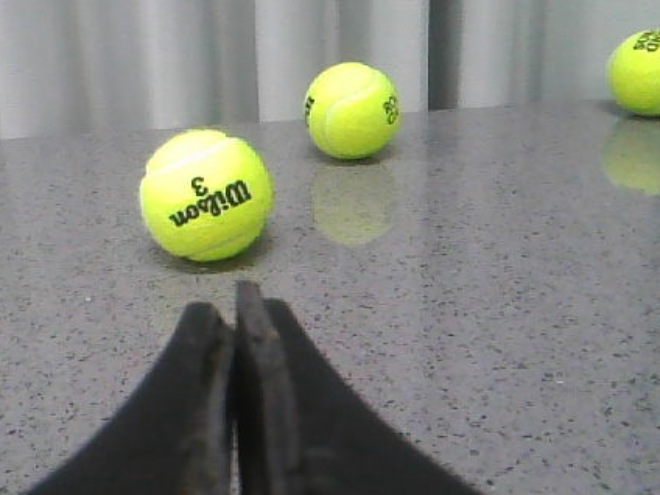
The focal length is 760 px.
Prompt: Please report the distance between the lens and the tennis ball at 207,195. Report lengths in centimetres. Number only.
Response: 36.4

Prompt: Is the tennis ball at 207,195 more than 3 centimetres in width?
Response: Yes

